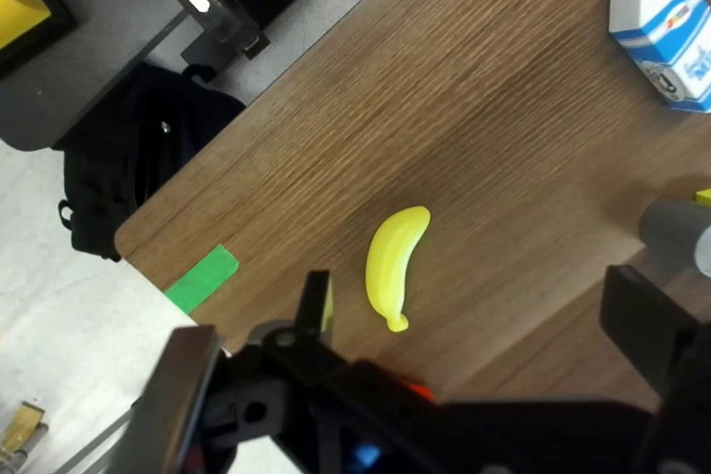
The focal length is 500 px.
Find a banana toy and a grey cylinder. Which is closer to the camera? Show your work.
Banana toy: at (396, 237), depth ~ 36.8 cm
Grey cylinder: at (699, 238), depth ~ 33.3 cm
Depths: 33.3 < 36.8
Answer: grey cylinder
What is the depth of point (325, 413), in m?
0.093
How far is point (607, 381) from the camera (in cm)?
43.5
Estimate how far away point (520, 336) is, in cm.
42.0
